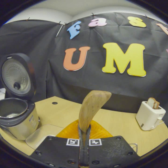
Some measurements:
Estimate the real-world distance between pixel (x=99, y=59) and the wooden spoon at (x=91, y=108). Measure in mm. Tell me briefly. Somewhere around 634 mm.
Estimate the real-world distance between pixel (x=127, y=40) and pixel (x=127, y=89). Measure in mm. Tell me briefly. Somewhere around 484 mm.
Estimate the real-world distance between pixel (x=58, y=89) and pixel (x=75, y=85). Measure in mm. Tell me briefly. Somewhere around 301 mm.
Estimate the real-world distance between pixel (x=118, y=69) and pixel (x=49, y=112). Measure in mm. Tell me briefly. Somewhere around 640 mm.
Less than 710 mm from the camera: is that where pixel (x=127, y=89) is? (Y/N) Y
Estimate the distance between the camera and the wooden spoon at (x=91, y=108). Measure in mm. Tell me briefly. 92 mm.
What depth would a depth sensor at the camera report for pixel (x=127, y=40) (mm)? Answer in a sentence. Pixel (x=127, y=40) sits about 485 mm away.
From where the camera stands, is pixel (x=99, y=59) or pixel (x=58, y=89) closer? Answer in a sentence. That would be pixel (x=99, y=59).
